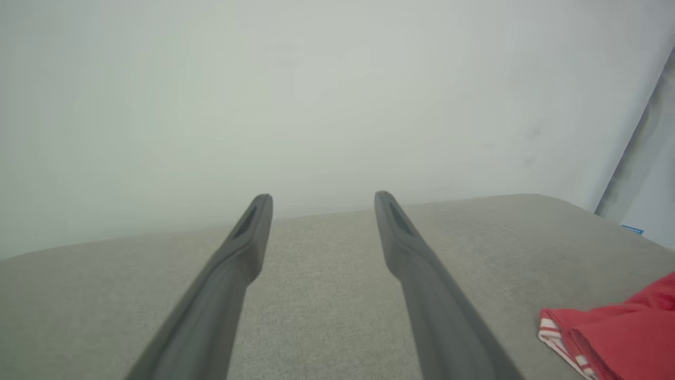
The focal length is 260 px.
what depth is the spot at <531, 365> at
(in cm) 22.7 cm
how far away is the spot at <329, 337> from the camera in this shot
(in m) 0.246 m
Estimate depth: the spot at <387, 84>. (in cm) 57.8 cm
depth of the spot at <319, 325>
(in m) 0.257 m
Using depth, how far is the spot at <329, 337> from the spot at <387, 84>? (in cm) 50.8 cm
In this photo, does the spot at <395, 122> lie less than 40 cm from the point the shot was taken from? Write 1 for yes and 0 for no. 0
